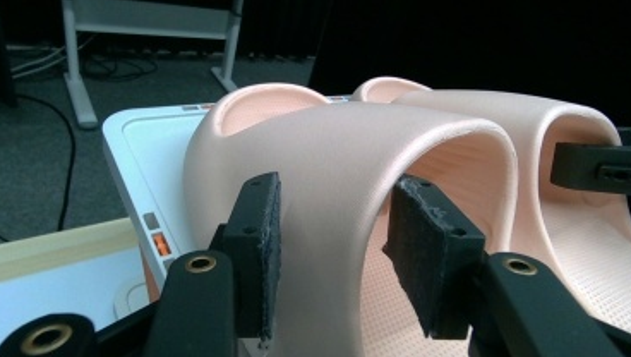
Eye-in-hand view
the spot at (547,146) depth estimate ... 9 inches.
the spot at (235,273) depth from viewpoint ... 3 inches.
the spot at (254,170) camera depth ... 5 inches.
